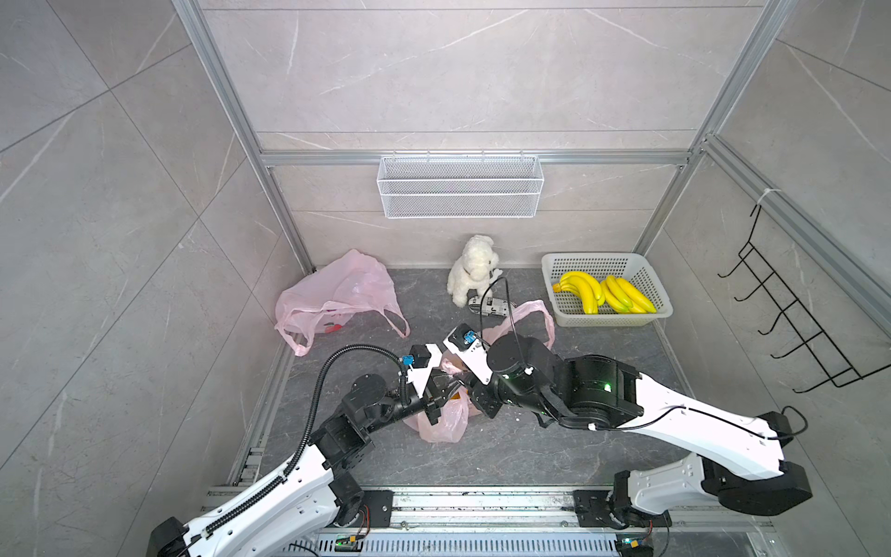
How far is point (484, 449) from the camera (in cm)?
83.6
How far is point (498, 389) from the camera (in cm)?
48.8
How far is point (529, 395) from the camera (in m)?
0.424
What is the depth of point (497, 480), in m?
0.792
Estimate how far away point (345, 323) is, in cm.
107.3
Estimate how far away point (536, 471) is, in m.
0.803
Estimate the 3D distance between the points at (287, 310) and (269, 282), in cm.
14.9
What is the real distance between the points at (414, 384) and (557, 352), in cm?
56.0
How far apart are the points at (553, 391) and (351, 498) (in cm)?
47.8
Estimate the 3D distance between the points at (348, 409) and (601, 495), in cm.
61.8
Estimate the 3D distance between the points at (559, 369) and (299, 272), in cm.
106.7
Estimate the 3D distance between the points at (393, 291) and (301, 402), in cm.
40.8
